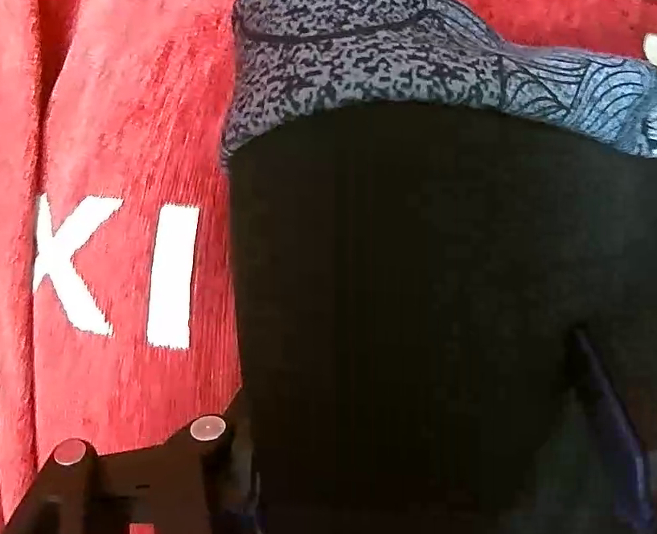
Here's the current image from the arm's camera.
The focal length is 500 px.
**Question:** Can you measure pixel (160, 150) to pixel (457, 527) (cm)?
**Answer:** About 16.6 cm.

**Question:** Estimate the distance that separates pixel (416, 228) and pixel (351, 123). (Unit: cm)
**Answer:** Just about 2.7 cm.

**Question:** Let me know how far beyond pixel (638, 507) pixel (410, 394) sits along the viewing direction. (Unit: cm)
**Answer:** 3.7 cm, approximately.

